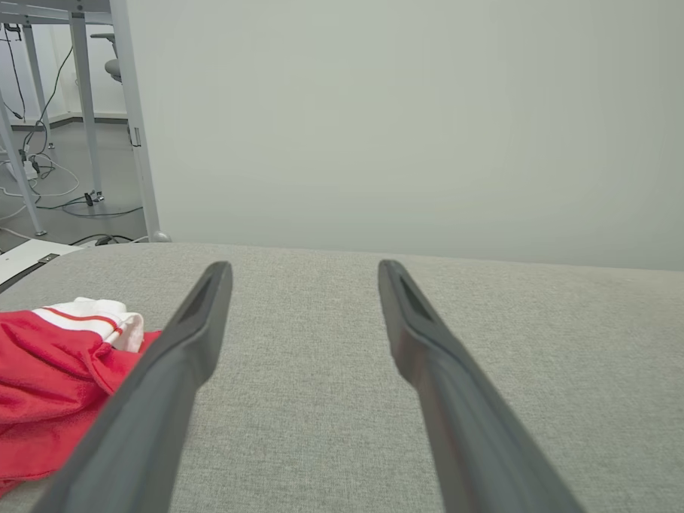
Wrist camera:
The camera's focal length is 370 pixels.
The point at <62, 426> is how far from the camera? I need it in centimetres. ~19.6 centimetres
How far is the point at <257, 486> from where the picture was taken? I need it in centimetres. ~21.2 centimetres
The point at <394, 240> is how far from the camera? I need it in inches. ~28.8 inches
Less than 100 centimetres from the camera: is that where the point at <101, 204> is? nope
